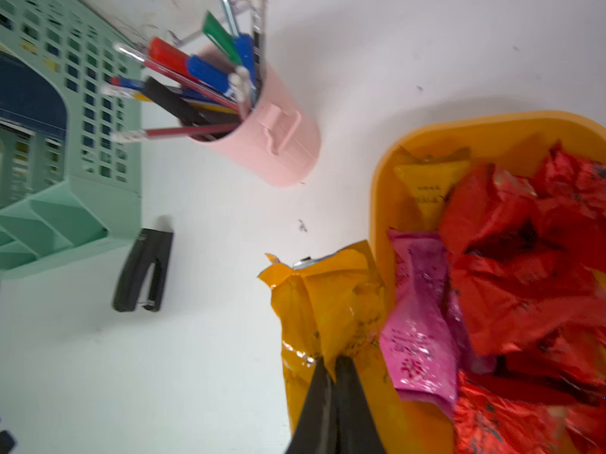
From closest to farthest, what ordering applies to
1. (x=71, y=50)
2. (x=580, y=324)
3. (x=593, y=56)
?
1. (x=580, y=324)
2. (x=593, y=56)
3. (x=71, y=50)

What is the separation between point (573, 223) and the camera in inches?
5.65

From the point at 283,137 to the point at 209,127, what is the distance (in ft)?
0.20

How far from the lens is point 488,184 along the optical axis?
5.92 inches

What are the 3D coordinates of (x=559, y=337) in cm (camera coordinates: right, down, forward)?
(15.6, 6.3, 14.0)

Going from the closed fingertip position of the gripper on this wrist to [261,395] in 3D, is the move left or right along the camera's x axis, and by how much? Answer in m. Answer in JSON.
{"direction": "left", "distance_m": 0.054}

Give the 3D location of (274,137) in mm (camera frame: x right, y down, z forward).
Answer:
(-23, -73, 226)

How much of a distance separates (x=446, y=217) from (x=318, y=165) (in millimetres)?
166

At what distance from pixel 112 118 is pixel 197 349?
0.34 m

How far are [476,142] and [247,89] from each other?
0.582ft

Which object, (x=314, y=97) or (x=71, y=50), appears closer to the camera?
(x=314, y=97)

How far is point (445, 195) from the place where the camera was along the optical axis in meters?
0.18

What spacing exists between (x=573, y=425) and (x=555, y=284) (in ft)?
0.30

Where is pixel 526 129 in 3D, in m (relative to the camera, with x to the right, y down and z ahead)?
(0.160, -0.065, 0.166)

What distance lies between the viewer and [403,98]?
0.878 feet

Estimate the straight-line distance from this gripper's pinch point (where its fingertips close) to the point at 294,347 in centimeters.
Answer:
1.5

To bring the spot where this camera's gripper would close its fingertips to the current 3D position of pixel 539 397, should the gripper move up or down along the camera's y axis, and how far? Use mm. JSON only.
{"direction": "down", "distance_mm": 46}

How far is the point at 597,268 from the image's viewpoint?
137 mm

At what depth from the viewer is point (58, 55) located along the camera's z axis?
371 millimetres

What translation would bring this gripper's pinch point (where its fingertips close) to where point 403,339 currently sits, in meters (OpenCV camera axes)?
(0.061, 0.024, 0.079)

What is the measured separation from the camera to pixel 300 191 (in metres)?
0.30

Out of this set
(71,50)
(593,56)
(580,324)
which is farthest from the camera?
(71,50)

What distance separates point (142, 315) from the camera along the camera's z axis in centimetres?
37.8

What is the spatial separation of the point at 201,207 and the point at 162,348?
0.18m

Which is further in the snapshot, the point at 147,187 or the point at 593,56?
the point at 147,187

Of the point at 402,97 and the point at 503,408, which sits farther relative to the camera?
the point at 402,97

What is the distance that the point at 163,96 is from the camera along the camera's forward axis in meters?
0.21
